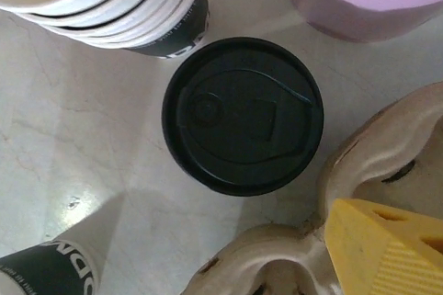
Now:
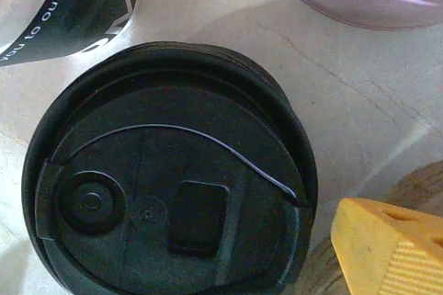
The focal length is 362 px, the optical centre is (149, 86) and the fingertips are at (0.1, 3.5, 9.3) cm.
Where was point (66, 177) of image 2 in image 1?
[194, 95]
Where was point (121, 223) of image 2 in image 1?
[222, 120]
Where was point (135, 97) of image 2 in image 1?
[228, 56]
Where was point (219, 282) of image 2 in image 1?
[273, 154]
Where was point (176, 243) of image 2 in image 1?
[251, 134]
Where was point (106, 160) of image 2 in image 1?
[213, 87]
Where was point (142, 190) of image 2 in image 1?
[232, 103]
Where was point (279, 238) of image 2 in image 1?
[304, 127]
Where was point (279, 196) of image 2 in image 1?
[303, 105]
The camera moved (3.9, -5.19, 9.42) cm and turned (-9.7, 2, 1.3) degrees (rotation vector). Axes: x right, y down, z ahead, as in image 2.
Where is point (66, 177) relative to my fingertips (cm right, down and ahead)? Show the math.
In image 1: (194, 95)
Lens distortion: small
Corrected for the turn = (194, 95) rotated by (9.7, -2, -1.3) degrees = (181, 33)
Shift in y = 33 - 177 = -144 px
Pixels from centre = 33 - 86 = -53 px
Depth = (focal length * move down - pixels from centre * move ahead) / shift = (362 * (-5.19) - (-53) * 9.42) / (-144) = (-1878.78 - (-499.26)) / (-144) = -1379.52 / (-144) = 9.6 cm
Right of the camera = (x - centre x) * depth / focal length = (66 - 149) * 9.6 / 362 = -2.2 cm
Down from the camera = (y - centre y) * depth / focal length = (177 - 86) * 9.6 / 362 = 2.4 cm
From the fingertips = (right, down, depth) - fingertips = (-2.2, 2.4, 9.6) - (0.1, 3.5, 9.3) = (-2.3, -1.1, 0.3) cm
Between the fingers? maybe
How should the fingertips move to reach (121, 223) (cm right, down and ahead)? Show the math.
In image 1: (222, 120)
Lens distortion: small
Corrected for the turn = (222, 120) rotated by (9.7, -2, -1.3) degrees = (209, 57)
Shift in y = 57 - 223 = -166 px
Pixels from centre = 57 - 86 = -29 px
Depth = (focal length * move down - pixels from centre * move ahead) / shift = (362 * (-5.19) - (-29) * 9.42) / (-166) = (-1878.78 - (-273.18)) / (-166) = -1605.6 / (-166) = 9.7 cm
Right of the camera = (x - centre x) * depth / focal length = (121 - 149) * 9.7 / 362 = -0.8 cm
Down from the camera = (y - centre y) * depth / focal length = (223 - 86) * 9.7 / 362 = 3.7 cm
From the fingertips = (right, down, depth) - fingertips = (-0.8, 3.7, 9.7) - (0.1, 3.5, 9.3) = (-0.9, 0.2, 0.4) cm
Between the fingers? yes
